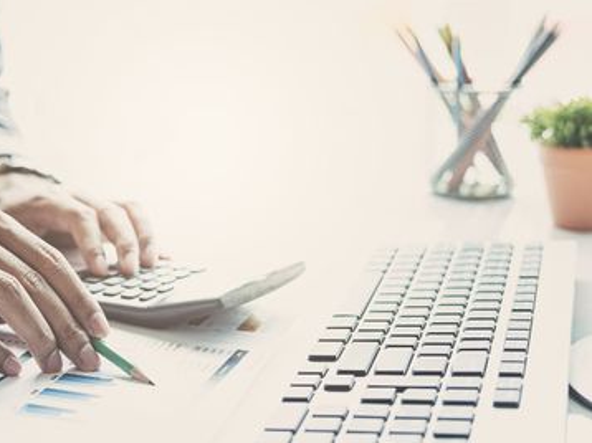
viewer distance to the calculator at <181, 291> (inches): 53.0
